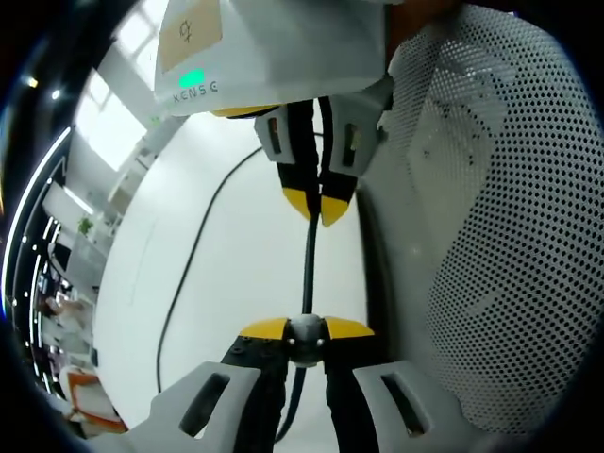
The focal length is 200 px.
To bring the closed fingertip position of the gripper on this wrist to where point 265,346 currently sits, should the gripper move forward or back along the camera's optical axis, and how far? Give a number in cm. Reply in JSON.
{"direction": "back", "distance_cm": 3.9}

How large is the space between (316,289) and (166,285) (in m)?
0.31

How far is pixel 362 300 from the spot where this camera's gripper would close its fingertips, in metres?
0.09

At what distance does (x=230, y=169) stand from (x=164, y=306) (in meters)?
0.33

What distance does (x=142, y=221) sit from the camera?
553 mm

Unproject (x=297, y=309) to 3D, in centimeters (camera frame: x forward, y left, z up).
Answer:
(20.8, 0.8, -8.9)

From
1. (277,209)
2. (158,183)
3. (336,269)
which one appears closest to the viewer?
(336,269)

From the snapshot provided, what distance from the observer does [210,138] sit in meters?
0.62

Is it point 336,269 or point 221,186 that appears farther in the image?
point 221,186

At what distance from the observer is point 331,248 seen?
9.02 inches

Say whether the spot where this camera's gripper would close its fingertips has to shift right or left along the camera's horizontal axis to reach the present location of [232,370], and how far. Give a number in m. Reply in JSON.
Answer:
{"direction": "left", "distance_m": 0.031}

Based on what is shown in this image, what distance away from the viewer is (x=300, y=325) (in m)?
0.10

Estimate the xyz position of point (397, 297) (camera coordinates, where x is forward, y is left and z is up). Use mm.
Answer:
(177, -93, -70)

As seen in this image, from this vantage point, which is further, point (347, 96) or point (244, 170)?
point (244, 170)

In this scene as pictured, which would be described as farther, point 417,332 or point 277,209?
point 277,209

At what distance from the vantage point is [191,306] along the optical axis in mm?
268

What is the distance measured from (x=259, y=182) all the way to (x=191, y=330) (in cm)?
28.0

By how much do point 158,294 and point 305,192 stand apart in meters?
0.39

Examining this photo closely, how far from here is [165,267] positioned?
347mm

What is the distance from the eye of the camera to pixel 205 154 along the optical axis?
21.76 inches

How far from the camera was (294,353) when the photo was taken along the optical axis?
9.0 cm

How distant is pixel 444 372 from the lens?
0.12 meters

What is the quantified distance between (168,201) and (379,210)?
581mm

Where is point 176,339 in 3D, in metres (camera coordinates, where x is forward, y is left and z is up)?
(0.246, 0.217, -0.187)

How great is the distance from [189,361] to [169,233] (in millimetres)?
310

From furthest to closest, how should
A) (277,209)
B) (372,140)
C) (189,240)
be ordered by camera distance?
(189,240)
(277,209)
(372,140)

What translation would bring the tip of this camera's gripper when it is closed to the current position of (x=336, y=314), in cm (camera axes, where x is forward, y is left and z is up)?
(7.4, -2.9, -3.0)
